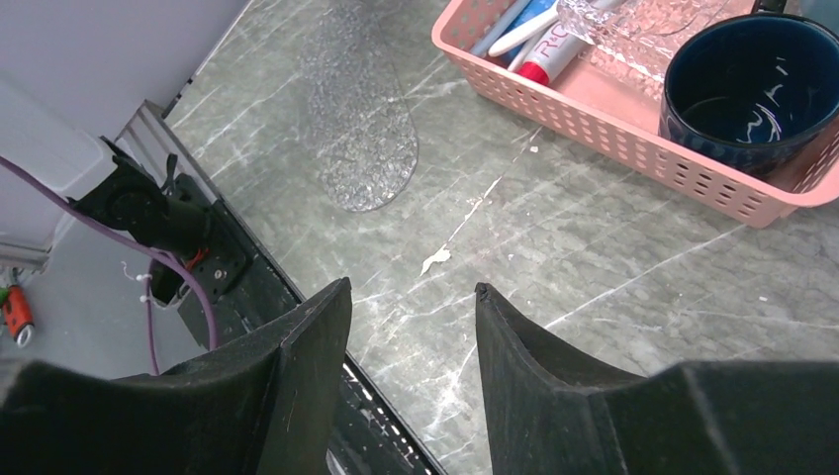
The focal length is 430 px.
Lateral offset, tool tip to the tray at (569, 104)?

Right: 10.2 centimetres

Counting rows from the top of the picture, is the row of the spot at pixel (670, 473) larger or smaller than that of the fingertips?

Larger

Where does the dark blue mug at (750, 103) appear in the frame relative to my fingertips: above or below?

Above

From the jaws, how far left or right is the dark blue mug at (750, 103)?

Right: 23.7 centimetres

